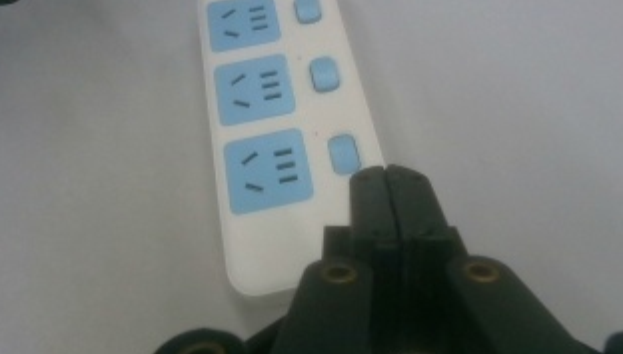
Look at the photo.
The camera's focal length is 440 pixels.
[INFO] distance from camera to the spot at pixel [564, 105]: 21.5 cm.
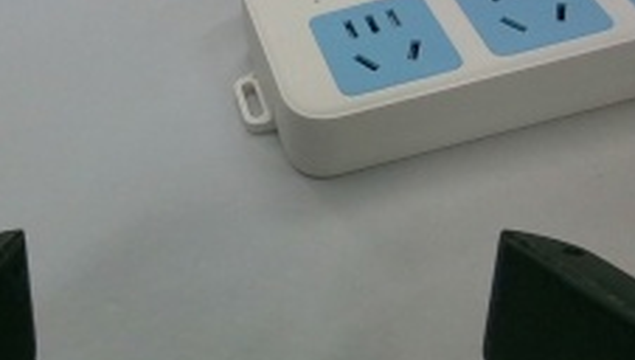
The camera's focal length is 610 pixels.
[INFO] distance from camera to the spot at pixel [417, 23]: 18.3 cm.
